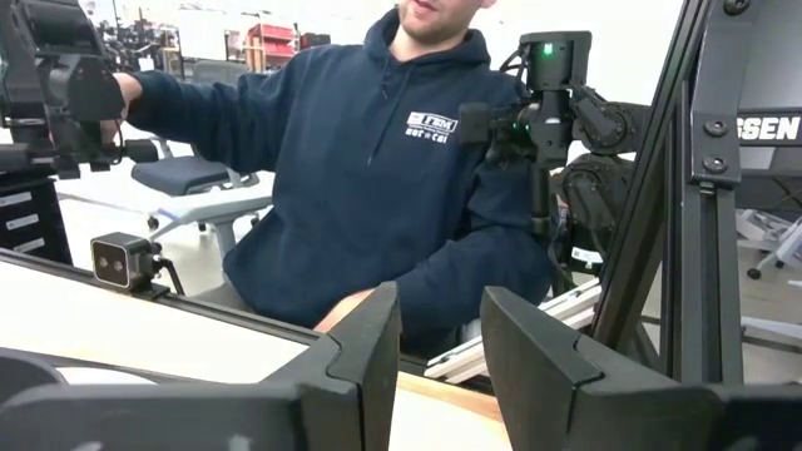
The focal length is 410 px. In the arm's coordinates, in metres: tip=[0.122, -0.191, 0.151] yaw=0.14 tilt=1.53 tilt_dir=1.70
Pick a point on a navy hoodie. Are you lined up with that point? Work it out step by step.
Navy hoodie: pixel (377, 164)
Going straight down, the gripper lands: below the picture
Gap right in the picture ≈ -0.038 m
Gap up in the picture ≈ 0.423 m
Picture right, in the arm's axes = (cos(yaw), sin(yaw)) = (cos(0.14), sin(0.14)) = (0.990, 0.140)
Picture up, in the arm's axes = (-sin(yaw), cos(yaw)) = (-0.140, 0.990)
Move = gap right · picture right + gap up · picture up = -0.038 · (0.990, 0.140) + 0.423 · (-0.140, 0.990) = (-0.097, 0.413) m
New position = tip + move = (0.122, -0.191) + (-0.097, 0.413) = (0.025, 0.222) m
Length of the move = √((-0.097)² + 0.413²) = 0.424 m
Lined up (within 0.02 m)? 0.424 ≥ 0.02, so no
